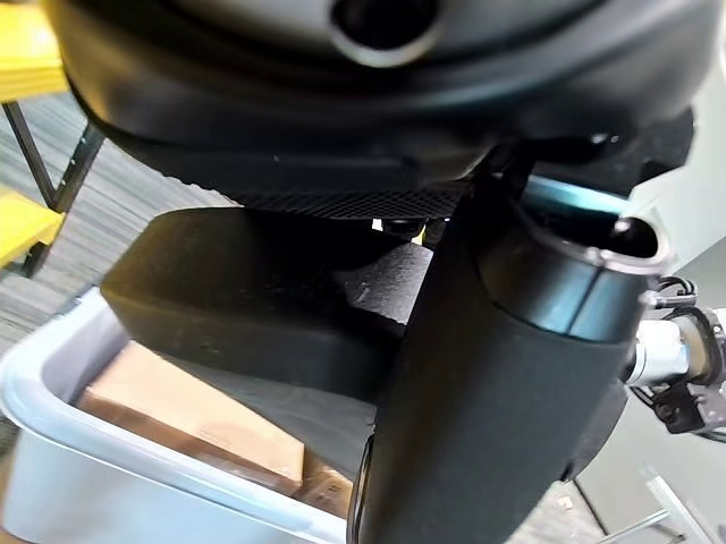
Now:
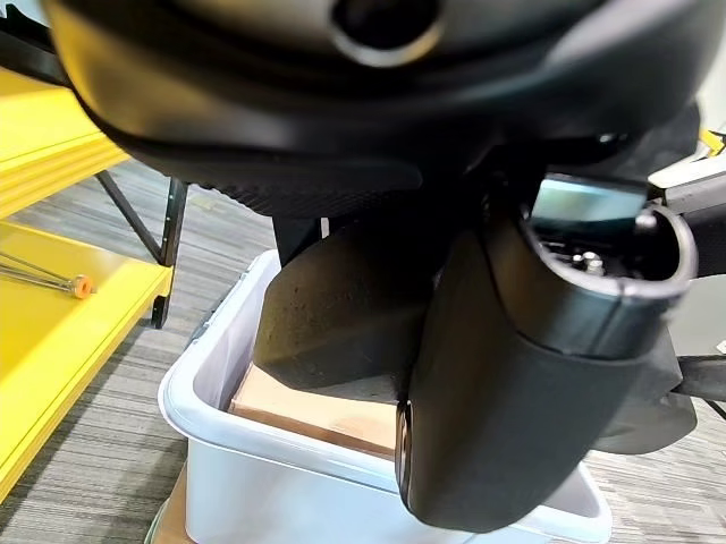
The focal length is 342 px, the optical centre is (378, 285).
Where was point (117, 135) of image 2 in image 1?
on the gripper
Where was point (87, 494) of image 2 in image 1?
out of view
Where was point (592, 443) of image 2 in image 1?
on the gripper
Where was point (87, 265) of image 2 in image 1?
out of view
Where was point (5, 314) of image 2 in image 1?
out of view
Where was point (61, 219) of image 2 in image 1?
out of view
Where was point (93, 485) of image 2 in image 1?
out of view
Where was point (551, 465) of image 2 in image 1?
on the gripper
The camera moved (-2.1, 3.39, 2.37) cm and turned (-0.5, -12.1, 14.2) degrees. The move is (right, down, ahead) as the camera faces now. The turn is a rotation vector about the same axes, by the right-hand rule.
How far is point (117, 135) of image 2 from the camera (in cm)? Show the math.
Match in image 1: it moves with the camera, so can't triangulate
Depth ≈ 5.8 cm
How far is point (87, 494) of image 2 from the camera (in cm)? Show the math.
Match in image 1: out of view, so can't triangulate
Depth ≈ 55.8 cm
